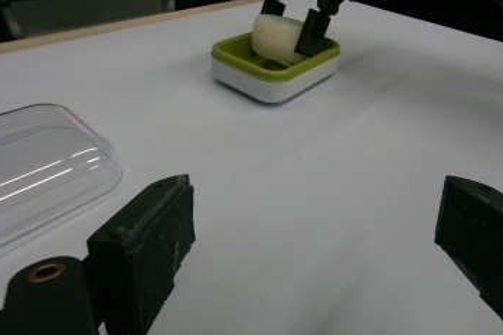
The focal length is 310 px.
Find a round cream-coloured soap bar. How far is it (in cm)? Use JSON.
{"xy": [276, 31], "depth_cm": 30.7}
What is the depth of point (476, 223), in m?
0.084
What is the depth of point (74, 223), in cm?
19.0
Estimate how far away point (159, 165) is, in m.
0.233
